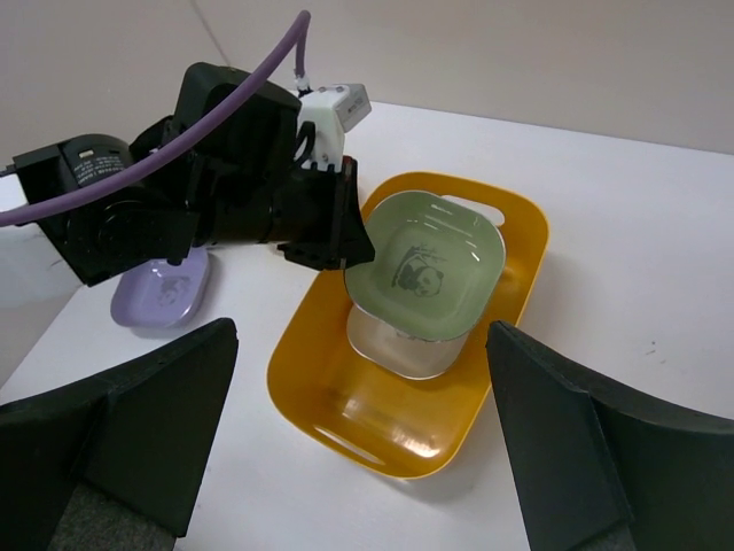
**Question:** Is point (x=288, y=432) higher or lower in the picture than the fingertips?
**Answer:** Lower.

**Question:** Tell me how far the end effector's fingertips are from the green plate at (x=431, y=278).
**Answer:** Approximately 13.0 in.

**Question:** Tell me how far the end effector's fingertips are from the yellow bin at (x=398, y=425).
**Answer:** Approximately 15.1 in.

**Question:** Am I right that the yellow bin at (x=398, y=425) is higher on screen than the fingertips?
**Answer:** No.

